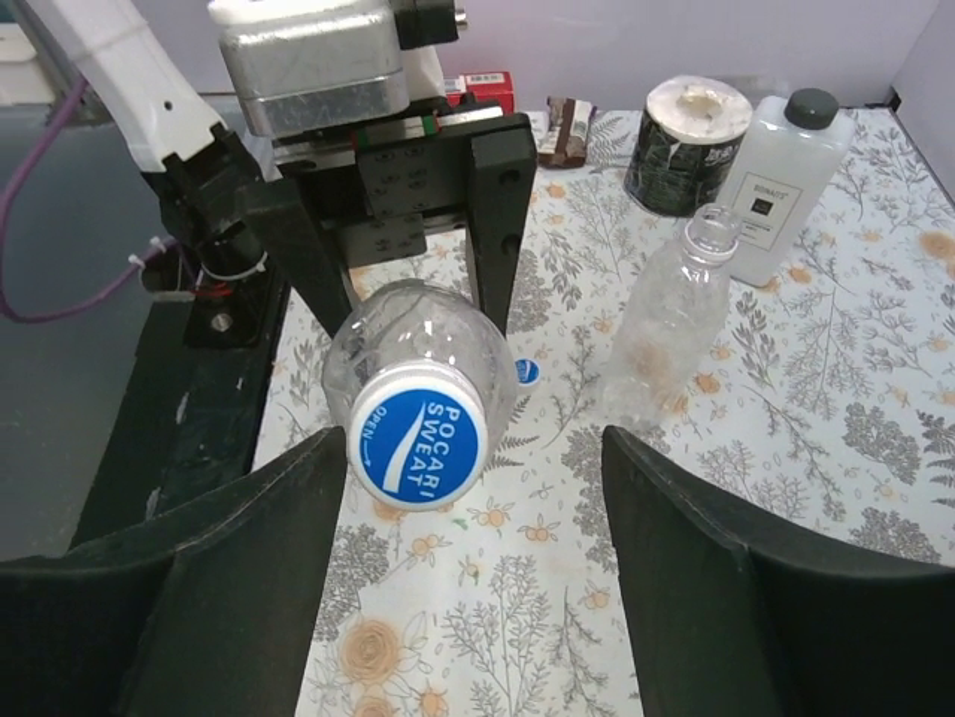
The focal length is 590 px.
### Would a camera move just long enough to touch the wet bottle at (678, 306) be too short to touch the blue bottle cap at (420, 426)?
No

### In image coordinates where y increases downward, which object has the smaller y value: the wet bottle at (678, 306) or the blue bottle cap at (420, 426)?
The wet bottle

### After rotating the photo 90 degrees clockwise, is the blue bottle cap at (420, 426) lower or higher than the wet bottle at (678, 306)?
Higher

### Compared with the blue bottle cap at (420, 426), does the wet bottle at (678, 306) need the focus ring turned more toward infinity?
Yes

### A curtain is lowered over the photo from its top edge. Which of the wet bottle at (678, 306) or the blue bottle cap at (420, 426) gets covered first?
The wet bottle

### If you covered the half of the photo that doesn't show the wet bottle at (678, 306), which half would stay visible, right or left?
Right

